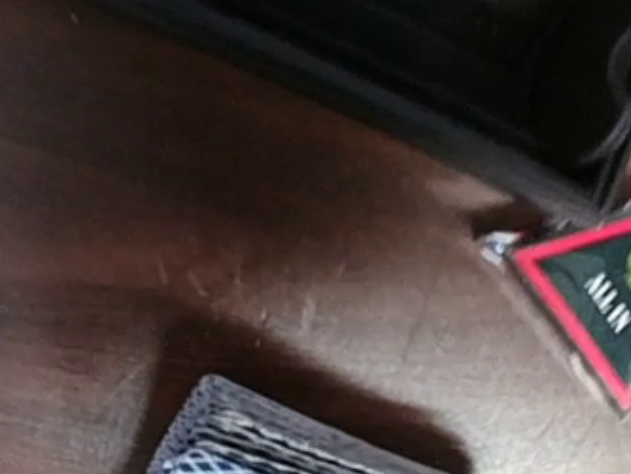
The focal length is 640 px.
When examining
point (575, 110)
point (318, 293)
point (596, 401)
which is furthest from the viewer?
point (596, 401)

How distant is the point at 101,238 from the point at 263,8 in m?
0.06

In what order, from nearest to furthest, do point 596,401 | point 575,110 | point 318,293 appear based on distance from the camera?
point 575,110, point 318,293, point 596,401

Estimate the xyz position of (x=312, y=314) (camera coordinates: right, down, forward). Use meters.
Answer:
(-0.001, 0.017, 0.142)

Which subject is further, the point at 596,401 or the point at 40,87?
the point at 596,401

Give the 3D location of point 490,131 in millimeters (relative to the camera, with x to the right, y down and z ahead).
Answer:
(33, -20, 118)

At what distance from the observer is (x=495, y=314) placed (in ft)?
0.50

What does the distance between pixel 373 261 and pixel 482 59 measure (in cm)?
5.1

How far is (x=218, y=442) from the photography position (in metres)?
0.11

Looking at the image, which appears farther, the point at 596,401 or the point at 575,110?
the point at 596,401

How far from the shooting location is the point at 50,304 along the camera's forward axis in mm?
130

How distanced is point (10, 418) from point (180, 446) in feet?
0.15

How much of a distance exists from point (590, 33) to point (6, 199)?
0.13 meters

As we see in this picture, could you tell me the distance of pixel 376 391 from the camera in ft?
0.49

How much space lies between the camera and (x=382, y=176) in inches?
5.50

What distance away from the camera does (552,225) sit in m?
0.15

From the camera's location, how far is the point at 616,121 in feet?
0.35

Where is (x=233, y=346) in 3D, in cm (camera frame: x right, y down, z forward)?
(-1.8, 2.4, 14.0)

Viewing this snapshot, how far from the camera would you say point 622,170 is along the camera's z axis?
0.11 metres

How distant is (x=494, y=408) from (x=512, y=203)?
0.05m

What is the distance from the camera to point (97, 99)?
12.5cm

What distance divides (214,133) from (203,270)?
30 millimetres

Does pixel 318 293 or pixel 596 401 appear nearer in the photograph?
pixel 318 293
